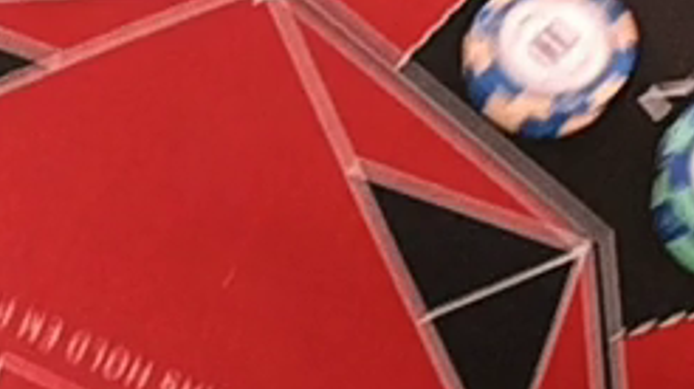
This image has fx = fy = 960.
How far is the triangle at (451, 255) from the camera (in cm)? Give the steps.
Physical size ≈ 2.4 cm
Edges: (433, 307), (466, 214)
Apparent size = √((466 - 433)² + (307 - 214)²) = 99 px
Distance from the camera = focal length × physical size / apparent size = 960 × 2.4 / 99 = 23.3 cm
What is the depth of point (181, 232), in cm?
22.5
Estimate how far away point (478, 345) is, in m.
0.218
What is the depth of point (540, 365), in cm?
21.7
